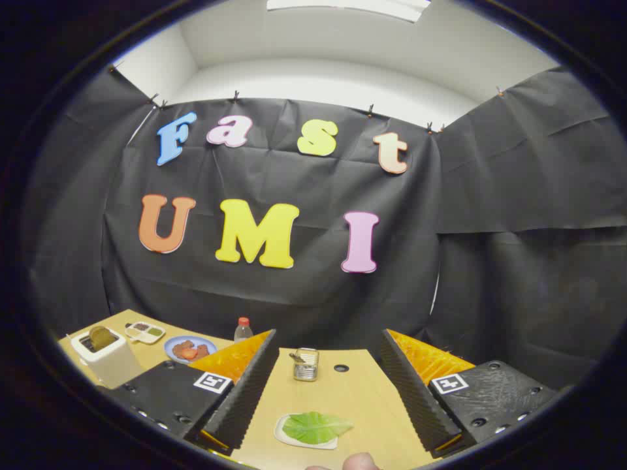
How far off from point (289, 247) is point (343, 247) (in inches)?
9.52

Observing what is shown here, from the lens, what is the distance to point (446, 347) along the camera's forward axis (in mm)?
701

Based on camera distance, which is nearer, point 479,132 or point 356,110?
point 479,132

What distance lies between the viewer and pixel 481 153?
658 millimetres

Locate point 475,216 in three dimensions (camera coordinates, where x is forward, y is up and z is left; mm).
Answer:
(715, 99, -698)

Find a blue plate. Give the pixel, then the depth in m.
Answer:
(190, 349), 0.547 m

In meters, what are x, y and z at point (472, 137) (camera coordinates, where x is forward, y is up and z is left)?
(0.702, 0.572, -0.767)

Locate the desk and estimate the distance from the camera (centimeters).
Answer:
[329,391], 45.2 centimeters

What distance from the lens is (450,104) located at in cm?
98.1

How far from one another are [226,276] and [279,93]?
1.181 m

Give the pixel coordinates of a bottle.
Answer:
(243, 330)

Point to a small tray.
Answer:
(146, 331)

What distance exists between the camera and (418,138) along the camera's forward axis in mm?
1009

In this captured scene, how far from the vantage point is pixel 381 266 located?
0.968m

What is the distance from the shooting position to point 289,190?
0.944m

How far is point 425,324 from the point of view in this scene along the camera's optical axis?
902 millimetres

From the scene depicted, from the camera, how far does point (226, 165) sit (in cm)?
91.3

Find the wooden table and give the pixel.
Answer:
(361, 399)

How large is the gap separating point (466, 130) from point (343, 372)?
1376 millimetres

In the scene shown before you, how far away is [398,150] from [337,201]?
49.7cm

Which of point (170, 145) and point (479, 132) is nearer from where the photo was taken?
point (479, 132)

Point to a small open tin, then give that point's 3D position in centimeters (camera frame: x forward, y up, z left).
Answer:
[305, 363], at (55.2, -47.1, 3.7)
